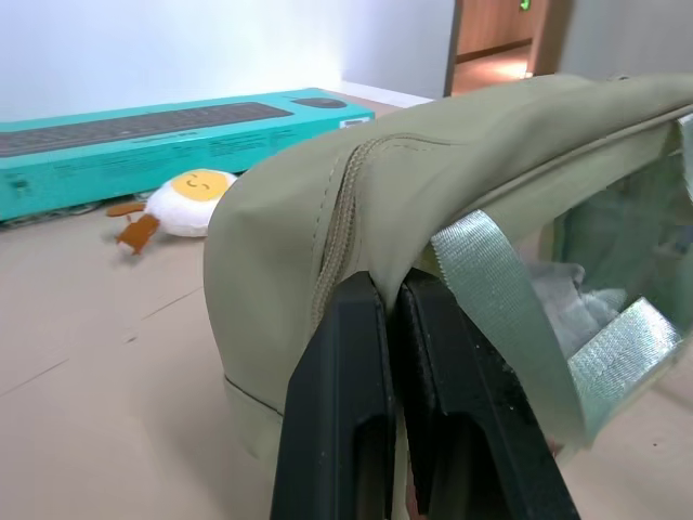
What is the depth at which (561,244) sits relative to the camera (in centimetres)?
19.2

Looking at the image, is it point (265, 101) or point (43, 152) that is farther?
point (265, 101)

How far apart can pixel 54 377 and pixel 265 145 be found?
0.301m

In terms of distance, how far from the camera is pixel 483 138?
112mm

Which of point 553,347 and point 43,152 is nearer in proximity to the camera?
point 553,347

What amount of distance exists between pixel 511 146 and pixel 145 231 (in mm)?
302

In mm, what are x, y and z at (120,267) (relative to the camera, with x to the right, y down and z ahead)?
(-182, 6, 339)

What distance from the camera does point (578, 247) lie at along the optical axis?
19.6 cm

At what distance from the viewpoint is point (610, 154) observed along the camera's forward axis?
13.2 centimetres

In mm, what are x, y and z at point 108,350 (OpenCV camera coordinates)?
(-147, 56, 260)

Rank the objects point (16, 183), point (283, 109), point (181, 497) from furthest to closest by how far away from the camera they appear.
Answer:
point (283, 109) > point (16, 183) > point (181, 497)

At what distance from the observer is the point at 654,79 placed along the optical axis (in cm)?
14.2

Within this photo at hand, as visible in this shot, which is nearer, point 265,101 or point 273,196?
point 273,196

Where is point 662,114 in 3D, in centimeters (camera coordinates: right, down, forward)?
(10.3, -4.8, 13.9)

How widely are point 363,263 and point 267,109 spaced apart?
46.5cm

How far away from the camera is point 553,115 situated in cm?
11.8

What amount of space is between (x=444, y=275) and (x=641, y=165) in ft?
0.302

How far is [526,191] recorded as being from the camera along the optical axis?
11.4cm

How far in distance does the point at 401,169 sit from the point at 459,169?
1.4cm

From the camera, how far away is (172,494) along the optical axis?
0.186 m

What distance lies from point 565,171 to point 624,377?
0.076 m

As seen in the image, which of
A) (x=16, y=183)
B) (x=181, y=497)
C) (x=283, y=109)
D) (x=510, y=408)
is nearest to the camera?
(x=510, y=408)

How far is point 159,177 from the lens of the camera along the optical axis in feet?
1.380
